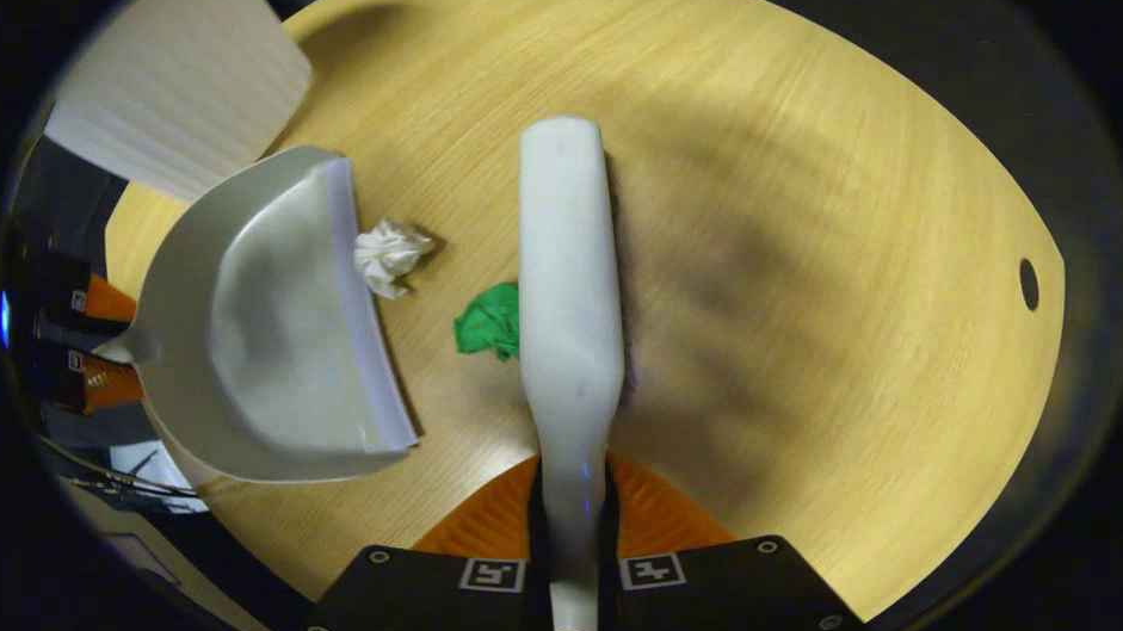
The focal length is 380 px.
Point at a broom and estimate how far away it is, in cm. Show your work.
Position in the image: (569, 270)
Edges: (528, 404), (618, 402)
Span in pixels = √((618 − 528)² + (404 − 402)²) = 90 px
Real span ≈ 2.7 cm
Distance = focal length × real span ÷ span in pixels = 380 × 2.7 ÷ 90 = 11.4 cm
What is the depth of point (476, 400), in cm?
17.7
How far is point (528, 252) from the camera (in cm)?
12.3
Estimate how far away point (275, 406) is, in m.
0.185
